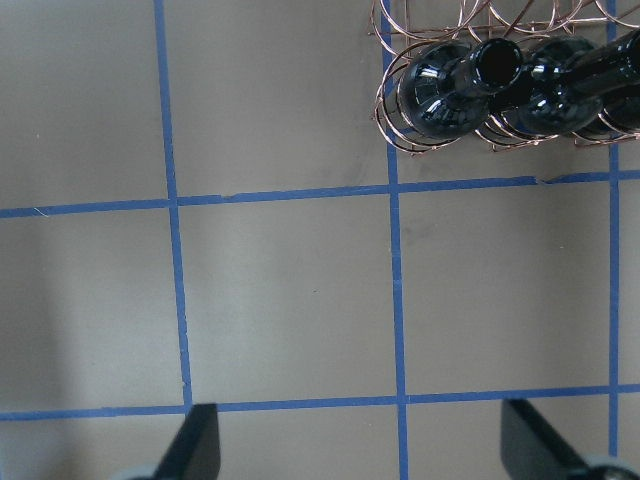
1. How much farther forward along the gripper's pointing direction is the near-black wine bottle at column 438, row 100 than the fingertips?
18.3 centimeters
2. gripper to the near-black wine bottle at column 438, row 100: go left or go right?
Right
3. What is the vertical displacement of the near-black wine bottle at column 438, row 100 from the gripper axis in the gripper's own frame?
13.6 centimeters up
